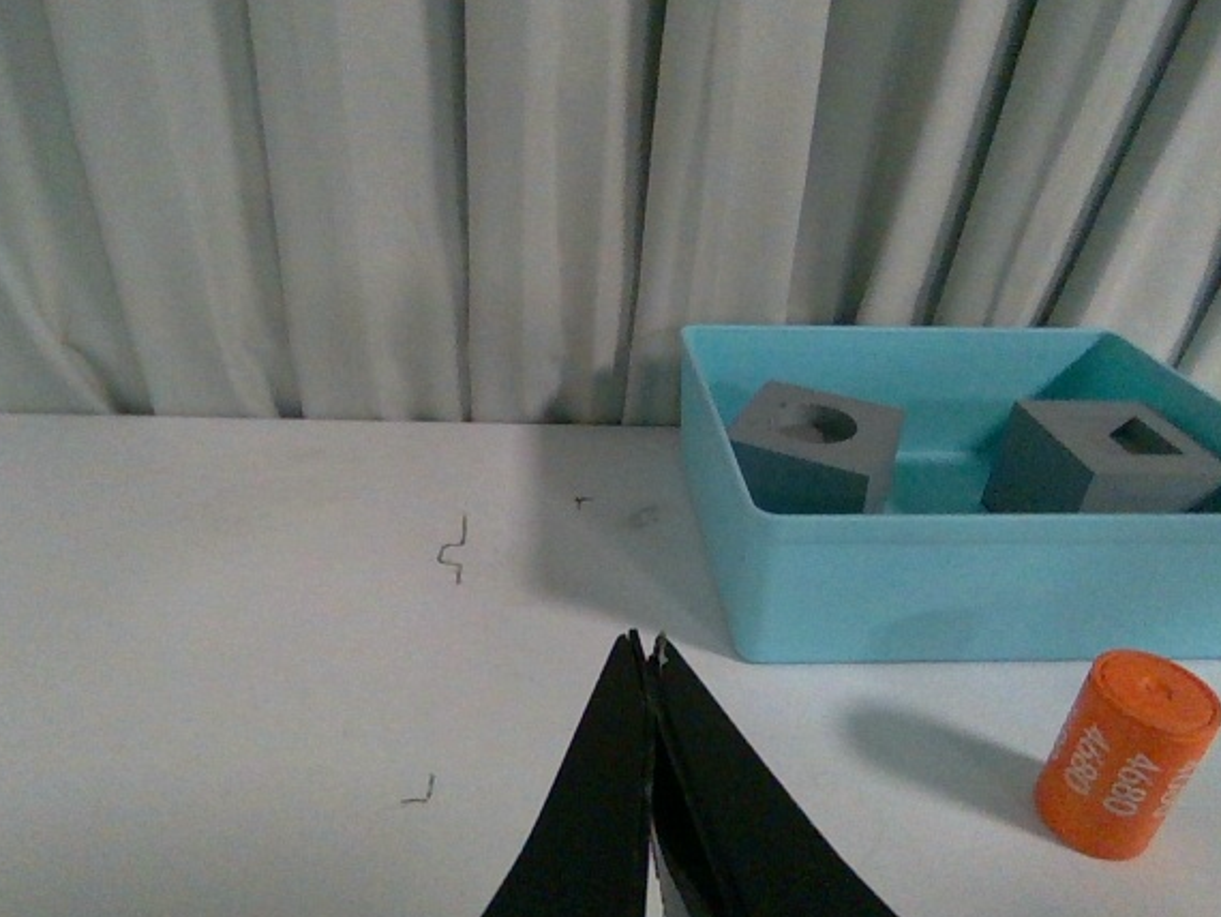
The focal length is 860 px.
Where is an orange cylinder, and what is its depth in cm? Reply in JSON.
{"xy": [1140, 727], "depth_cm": 32.8}
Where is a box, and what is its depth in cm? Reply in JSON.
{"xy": [926, 609], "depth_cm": 43.8}
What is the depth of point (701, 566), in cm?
53.3
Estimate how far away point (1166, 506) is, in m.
0.492
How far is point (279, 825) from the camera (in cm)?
37.5
